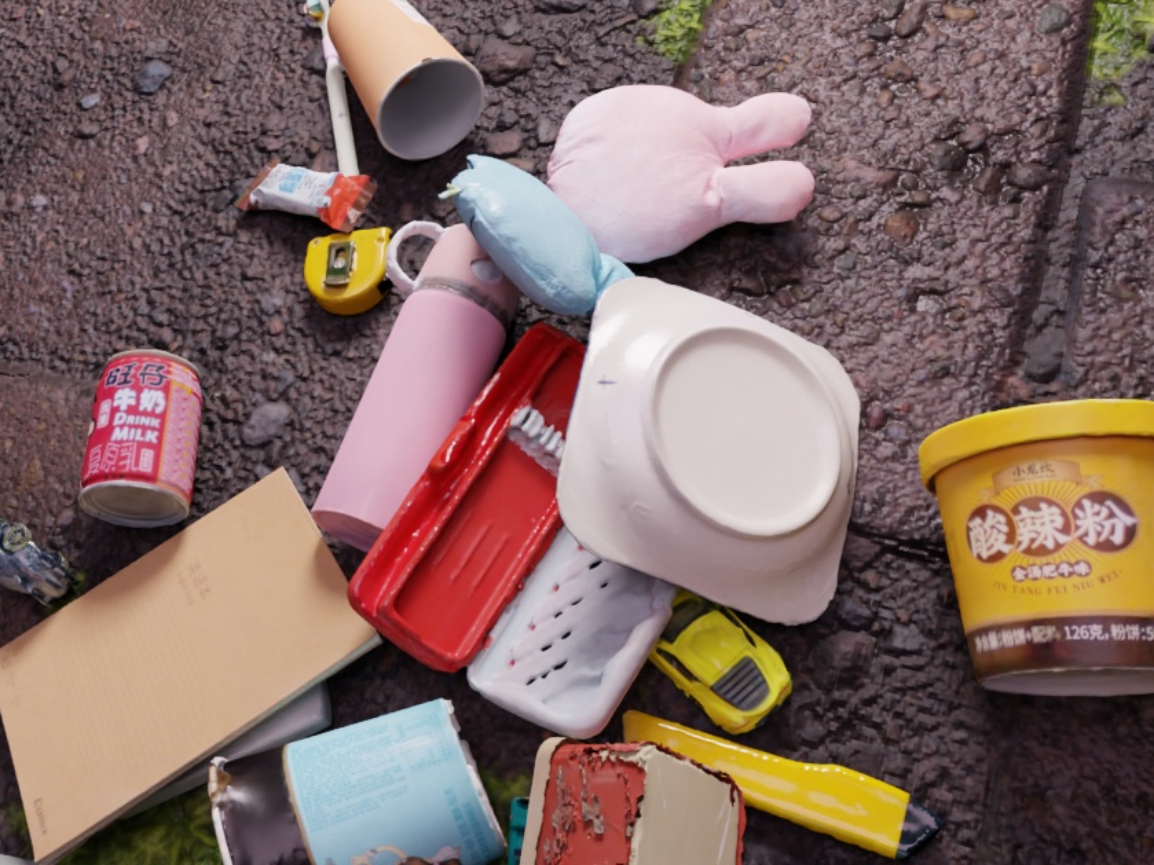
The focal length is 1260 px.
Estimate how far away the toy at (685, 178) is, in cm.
76.5
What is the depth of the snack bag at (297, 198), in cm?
85.1
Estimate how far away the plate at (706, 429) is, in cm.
64.0
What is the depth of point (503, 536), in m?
0.635
